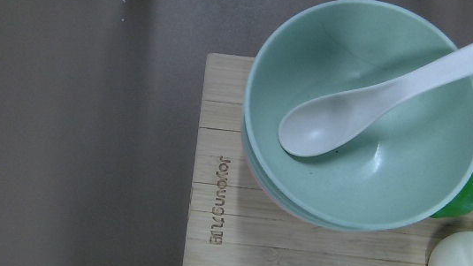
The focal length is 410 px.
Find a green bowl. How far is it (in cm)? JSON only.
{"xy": [389, 178], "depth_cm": 26.5}
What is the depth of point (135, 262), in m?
0.34
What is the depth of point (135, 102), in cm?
34.8
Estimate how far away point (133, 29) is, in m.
0.35
